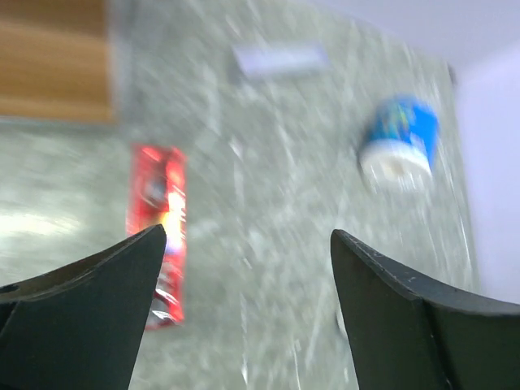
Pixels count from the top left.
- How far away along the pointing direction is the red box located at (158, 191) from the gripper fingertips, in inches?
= 5.7
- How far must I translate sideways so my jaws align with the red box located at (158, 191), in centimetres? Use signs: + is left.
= +10.8
